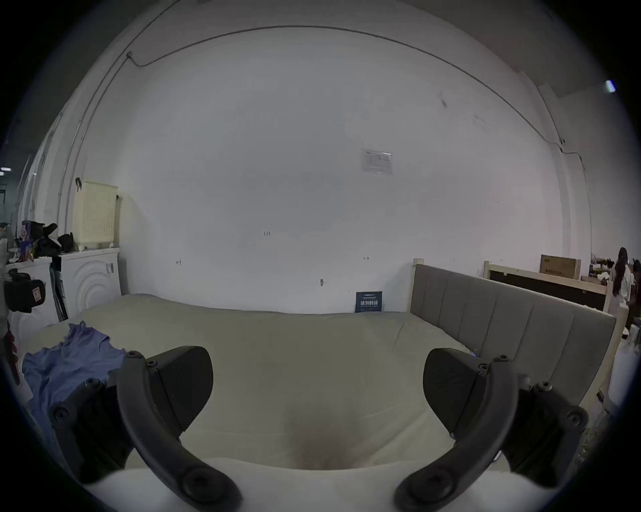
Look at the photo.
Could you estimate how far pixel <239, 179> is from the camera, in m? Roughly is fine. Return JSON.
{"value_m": 1.05}
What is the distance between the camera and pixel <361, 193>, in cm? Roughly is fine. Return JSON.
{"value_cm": 112}
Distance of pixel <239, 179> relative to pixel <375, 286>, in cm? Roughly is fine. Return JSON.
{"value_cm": 109}
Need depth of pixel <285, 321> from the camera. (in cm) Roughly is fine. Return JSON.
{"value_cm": 96}
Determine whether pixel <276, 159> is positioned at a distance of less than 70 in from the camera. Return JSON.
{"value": true}
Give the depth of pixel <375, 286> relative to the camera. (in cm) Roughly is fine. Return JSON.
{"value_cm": 117}
